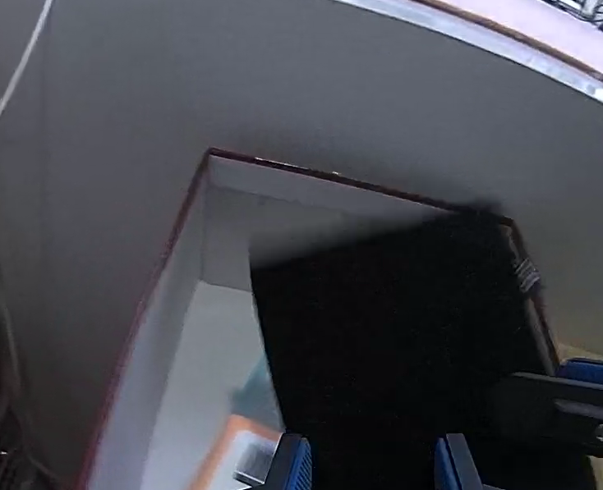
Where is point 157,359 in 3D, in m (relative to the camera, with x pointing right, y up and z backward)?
(-0.070, -0.053, -0.233)

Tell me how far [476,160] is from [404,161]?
41mm

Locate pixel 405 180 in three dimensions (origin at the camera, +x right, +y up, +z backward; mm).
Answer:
(59, 38, -288)

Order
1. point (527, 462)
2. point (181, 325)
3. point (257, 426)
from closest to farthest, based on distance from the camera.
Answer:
point (527, 462)
point (257, 426)
point (181, 325)

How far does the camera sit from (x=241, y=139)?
286 millimetres

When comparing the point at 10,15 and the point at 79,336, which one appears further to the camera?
the point at 79,336

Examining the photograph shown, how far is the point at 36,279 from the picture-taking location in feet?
1.226

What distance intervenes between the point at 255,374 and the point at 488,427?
7.30 inches

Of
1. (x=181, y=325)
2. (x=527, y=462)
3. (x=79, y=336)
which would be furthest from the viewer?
(x=79, y=336)

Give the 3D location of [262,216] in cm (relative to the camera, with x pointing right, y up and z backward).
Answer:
(-2.3, 1.7, -29.6)

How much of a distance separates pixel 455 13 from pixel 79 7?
0.733 ft

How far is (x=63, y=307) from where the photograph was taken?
391 millimetres

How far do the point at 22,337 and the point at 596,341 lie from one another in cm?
50.3

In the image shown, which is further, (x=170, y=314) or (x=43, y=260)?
(x=43, y=260)

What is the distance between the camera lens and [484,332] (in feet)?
0.447

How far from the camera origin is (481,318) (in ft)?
0.455

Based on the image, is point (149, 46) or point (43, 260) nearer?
point (149, 46)

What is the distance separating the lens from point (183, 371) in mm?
278

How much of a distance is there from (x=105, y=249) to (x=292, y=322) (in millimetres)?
263

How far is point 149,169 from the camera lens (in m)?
0.305

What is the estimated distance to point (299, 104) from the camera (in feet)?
0.884

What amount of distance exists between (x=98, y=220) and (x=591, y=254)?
0.335 m

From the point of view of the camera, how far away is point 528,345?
0.136 m
